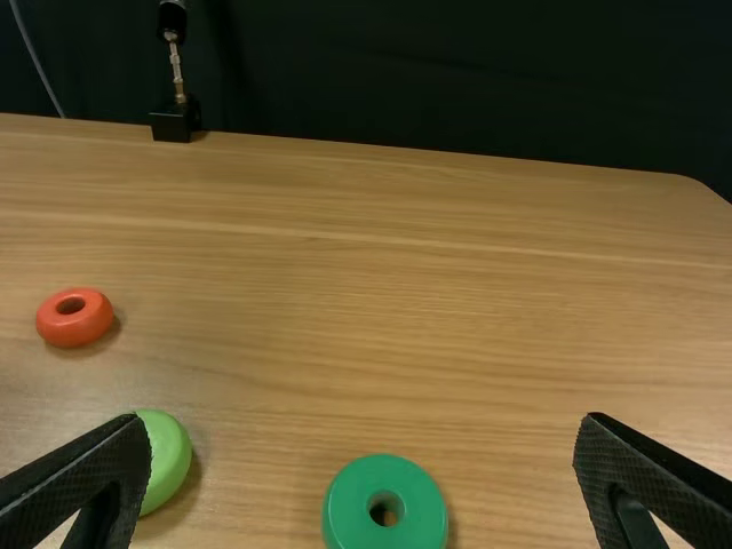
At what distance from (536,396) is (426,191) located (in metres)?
0.280

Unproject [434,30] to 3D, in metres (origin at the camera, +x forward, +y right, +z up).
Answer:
(0.592, 0.101, 0.331)

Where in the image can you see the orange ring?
(74, 319)

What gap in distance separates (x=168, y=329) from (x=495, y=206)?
1.172ft

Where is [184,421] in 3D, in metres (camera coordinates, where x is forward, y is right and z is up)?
(0.250, -0.098, -0.082)

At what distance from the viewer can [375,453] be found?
0.803 ft

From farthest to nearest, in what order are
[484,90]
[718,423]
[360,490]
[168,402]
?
[484,90], [718,423], [168,402], [360,490]

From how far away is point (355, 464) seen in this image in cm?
21.6

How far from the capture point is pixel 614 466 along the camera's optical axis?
0.079 metres

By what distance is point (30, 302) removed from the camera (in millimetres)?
314

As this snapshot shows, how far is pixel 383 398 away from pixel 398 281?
0.118 m

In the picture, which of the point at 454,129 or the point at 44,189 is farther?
the point at 454,129

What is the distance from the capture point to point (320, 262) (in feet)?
1.250

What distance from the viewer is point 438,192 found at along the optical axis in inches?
19.89

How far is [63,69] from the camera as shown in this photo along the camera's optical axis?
25.66 inches

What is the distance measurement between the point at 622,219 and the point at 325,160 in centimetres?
34.9

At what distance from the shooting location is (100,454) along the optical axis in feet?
0.259

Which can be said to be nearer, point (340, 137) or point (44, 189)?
point (44, 189)
